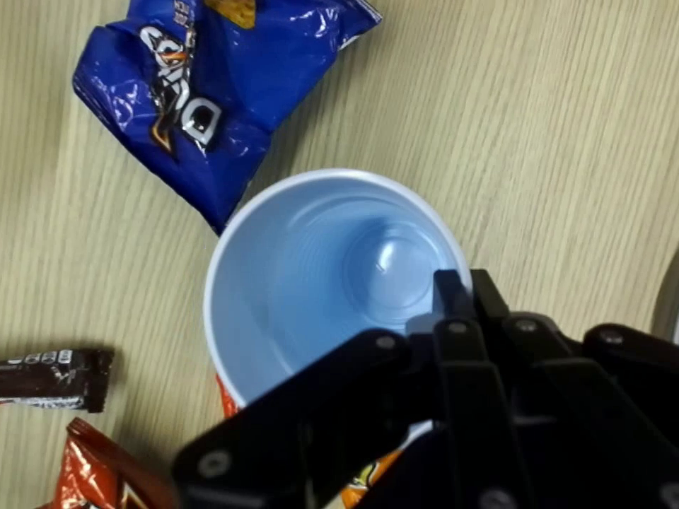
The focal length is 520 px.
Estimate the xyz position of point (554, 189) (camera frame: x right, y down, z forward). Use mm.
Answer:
(126, -38, 297)

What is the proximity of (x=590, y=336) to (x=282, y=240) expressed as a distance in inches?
4.80

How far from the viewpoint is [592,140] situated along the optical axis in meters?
0.29

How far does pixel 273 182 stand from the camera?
12.04 inches

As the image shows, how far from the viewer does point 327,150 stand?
30.1 centimetres

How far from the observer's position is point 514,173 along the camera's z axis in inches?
11.70

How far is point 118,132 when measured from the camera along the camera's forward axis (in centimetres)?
26.2

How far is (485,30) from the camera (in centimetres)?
28.7

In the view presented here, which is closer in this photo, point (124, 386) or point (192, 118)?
point (192, 118)

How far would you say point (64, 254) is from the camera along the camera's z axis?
12.44 inches

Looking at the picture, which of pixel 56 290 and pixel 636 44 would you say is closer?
pixel 636 44

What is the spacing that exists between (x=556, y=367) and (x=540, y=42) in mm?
244

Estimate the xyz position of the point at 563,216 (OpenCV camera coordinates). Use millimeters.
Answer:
(132, -22, 299)

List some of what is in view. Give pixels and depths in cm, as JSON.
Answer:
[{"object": "blue cup", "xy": [294, 282], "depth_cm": 22.5}, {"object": "blue chip bag", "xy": [229, 84], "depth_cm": 25.8}]

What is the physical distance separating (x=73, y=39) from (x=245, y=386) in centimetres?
23.3

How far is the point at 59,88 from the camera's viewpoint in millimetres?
303

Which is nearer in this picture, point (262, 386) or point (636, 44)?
point (262, 386)

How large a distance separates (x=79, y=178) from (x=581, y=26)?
29.9 centimetres
